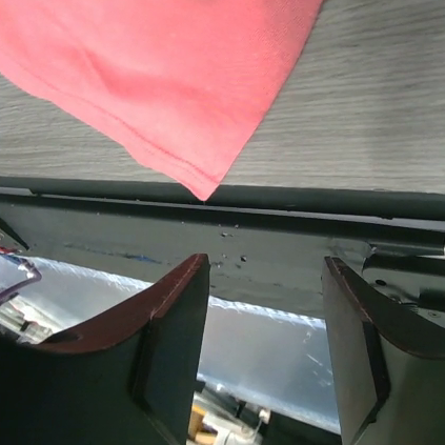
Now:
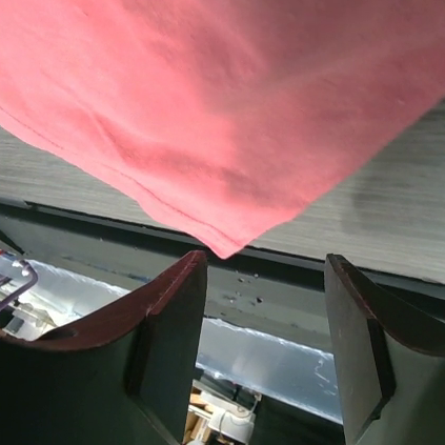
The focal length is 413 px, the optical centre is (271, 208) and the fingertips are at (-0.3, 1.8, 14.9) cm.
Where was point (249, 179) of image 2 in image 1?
[214, 95]
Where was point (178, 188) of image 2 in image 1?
[157, 120]
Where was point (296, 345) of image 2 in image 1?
[283, 315]
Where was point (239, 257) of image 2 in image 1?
[220, 207]
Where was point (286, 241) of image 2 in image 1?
[255, 170]
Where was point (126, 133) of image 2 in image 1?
[112, 64]
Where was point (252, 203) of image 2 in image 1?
[219, 123]
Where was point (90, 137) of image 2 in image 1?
[81, 71]
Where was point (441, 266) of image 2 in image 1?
[385, 169]
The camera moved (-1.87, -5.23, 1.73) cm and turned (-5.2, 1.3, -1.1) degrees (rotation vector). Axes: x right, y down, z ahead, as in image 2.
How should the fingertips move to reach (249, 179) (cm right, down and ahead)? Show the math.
Match in image 1: (214, 95)
Lens distortion: small
Corrected for the turn = (214, 95) rotated by (5.2, -1.3, 1.1) degrees = (205, 52)
Shift in y = 52 - 179 = -127 px
Pixels from centre = 52 - 208 = -156 px
Depth = (focal length * move down - pixels from centre * move ahead) / shift = (413 * (-5.23) - (-156) * 1.73) / (-127) = (-2159.99 - (-269.88)) / (-127) = -1890.11 / (-127) = 14.9 cm
Right of the camera = (x - centre x) * depth / focal length = (249 - 271) * 14.9 / 413 = -0.8 cm
Down from the camera = (y - centre y) * depth / focal length = (179 - 208) * 14.9 / 413 = -1.0 cm
From the fingertips = (right, down, depth) - fingertips = (-0.8, -1.0, 14.9) - (-0.3, 1.8, 14.9) = (-0.5, -2.8, 0.0) cm
Between the fingers? no
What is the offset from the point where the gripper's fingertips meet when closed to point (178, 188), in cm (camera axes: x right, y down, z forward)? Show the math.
Match in image 1: (157, 120)
Lens distortion: small
Corrected for the turn = (157, 120) rotated by (5.2, -1.3, 1.1) degrees = (146, 77)
Shift in y = 77 - 188 = -111 px
Pixels from centre = 77 - 208 = -131 px
Depth = (focal length * move down - pixels from centre * move ahead) / shift = (413 * (-5.23) - (-131) * 1.73) / (-111) = (-2159.99 - (-226.63)) / (-111) = -1933.36 / (-111) = 17.4 cm
Right of the camera = (x - centre x) * depth / focal length = (178 - 271) * 17.4 / 413 = -3.9 cm
Down from the camera = (y - centre y) * depth / focal length = (188 - 208) * 17.4 / 413 = -0.8 cm
From the fingertips = (right, down, depth) - fingertips = (-3.9, -0.8, 17.4) - (-0.3, 1.8, 14.9) = (-3.6, -2.6, 2.5) cm
Between the fingers? no
